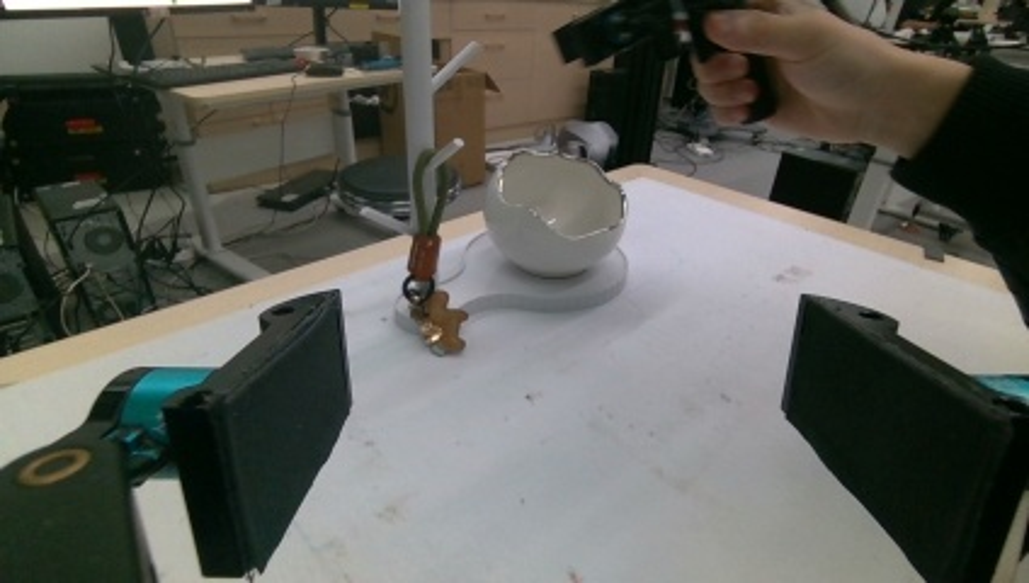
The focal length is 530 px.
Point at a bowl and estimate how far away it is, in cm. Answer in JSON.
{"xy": [537, 224], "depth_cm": 45.1}
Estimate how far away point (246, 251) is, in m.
1.96
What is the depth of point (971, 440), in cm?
6.1
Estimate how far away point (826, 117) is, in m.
0.33
